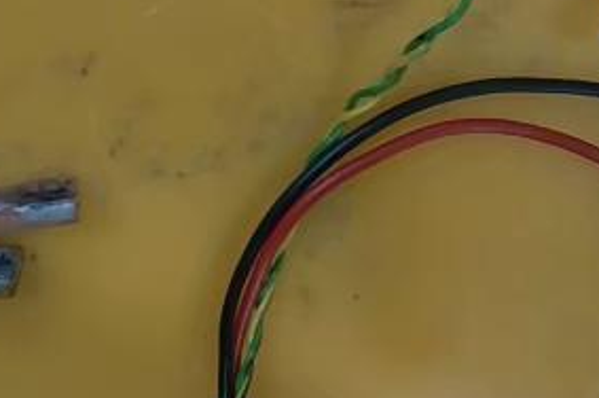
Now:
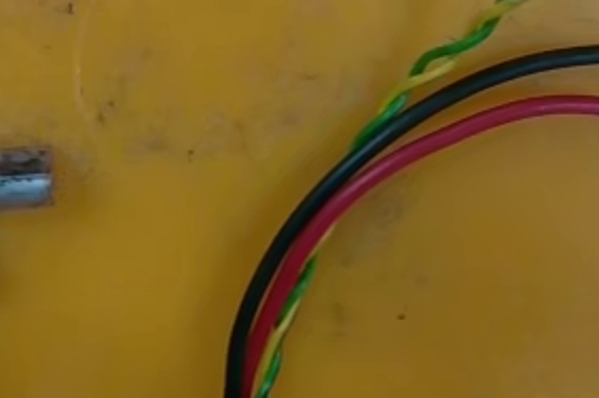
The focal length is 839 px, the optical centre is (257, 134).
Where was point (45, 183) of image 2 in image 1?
[72, 205]
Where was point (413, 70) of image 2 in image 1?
[347, 107]
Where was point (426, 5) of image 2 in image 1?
[355, 55]
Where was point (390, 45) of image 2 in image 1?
[330, 87]
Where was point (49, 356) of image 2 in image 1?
[83, 337]
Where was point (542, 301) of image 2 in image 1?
[465, 278]
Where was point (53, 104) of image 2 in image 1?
[75, 144]
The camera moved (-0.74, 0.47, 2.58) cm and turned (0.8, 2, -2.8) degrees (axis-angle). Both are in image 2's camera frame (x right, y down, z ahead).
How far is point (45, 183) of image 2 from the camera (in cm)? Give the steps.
Match in image 1: (72, 205)
Lens distortion: small
Corrected for the turn = (72, 205) rotated by (-0.8, -2, 2.8) degrees = (37, 208)
Disparity in y = 208 - 183 = 25 px
Pixels from centre = 208 - 134 = 74 px
Depth = (focal length * move down - pixels from centre * move ahead) / disparity = (839 * 0.47 - 74 * 2.58) / 25 = (394.33 - 190.92) / 25 = 203.41 / 25 = 8.1 cm
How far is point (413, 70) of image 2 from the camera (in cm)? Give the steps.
Match in image 1: (347, 107)
Lens distortion: small
Corrected for the turn = (347, 107) rotated by (-0.8, -2, 2.8) degrees = (318, 122)
Disparity in x = 318 - 413 = -95 px
Pixels from centre = 318 - 257 = 61 px
Depth = (focal length * move right - pixels from centre * move ahead) / disparity = (839 * (-0.74) - 61 * 2.58) / (-95) = (-620.86 - 157.38) / (-95) = -778.24 / (-95) = 8.2 cm
